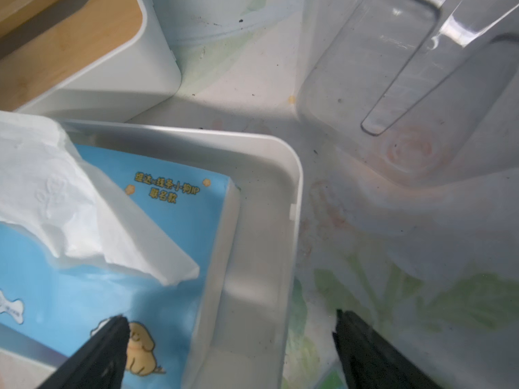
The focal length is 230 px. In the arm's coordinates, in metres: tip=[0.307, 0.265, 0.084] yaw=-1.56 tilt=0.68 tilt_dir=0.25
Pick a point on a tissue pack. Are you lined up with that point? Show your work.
Tissue pack: at (55, 304)
Where the gripper would land if it went straight down: (246, 289)
Gap right in the image ≈ -0.089 m
Gap up in the image ≈ 0.001 m
Image right, in the arm's axes = (cos(yaw), sin(yaw)) = (cos(-1.56), sin(-1.56)) = (0.011, -1.000)
Image up, in the arm's axes = (-sin(yaw), cos(yaw)) = (1.000, 0.011)
Move = gap right × image right + gap up × image up = -0.089 × (0.011, -1.000) + 0.001 × (1.000, 0.011) = (0.000, 0.089) m
Target = tip + move = (0.307, 0.265) + (0.000, 0.089) = (0.307, 0.354) m
Length of the move = √(0.000² + 0.089²) = 0.089 m
Lined up (within 0.02 m)? 0.089 ≥ 0.02, so no
